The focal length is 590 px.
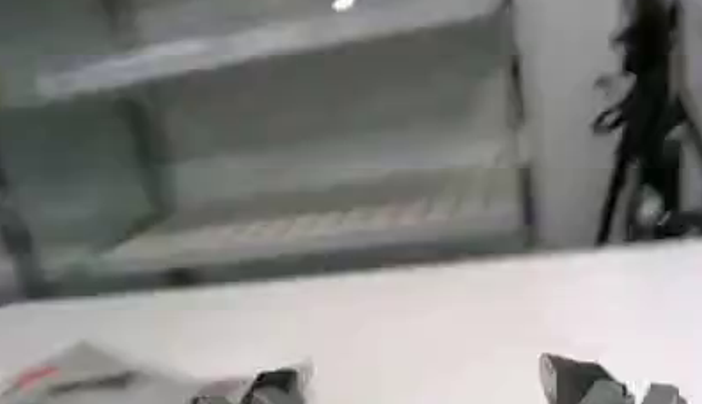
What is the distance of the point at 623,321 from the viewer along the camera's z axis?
0.494 metres

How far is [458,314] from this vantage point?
0.578 m

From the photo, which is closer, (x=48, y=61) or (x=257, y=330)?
(x=257, y=330)

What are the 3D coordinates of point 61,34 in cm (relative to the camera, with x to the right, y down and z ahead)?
(-63.1, -36.3, 139.5)

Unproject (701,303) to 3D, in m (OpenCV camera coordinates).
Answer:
(0.320, 0.092, 0.497)

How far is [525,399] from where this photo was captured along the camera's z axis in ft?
1.349

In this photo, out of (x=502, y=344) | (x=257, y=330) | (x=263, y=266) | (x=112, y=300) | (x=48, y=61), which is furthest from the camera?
(x=48, y=61)

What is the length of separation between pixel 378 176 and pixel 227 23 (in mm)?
506

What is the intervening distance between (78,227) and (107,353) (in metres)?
0.784

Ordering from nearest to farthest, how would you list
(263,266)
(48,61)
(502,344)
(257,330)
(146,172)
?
(502,344) → (257,330) → (263,266) → (48,61) → (146,172)

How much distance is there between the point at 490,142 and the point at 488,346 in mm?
897

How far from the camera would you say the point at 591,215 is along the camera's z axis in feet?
4.673

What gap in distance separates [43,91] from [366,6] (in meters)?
0.680

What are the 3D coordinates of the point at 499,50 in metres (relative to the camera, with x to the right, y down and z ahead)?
(0.328, -0.331, 1.291)

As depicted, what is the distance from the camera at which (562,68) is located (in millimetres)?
1406

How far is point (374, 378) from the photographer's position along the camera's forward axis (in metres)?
0.489

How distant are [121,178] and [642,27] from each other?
3.972ft

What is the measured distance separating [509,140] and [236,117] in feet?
2.167

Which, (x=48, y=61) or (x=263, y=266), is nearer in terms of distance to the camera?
(x=263, y=266)

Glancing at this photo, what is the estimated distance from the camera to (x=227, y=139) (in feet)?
4.956

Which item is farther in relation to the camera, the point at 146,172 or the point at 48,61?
the point at 146,172

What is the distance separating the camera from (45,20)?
1357 mm

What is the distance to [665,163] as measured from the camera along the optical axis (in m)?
0.975
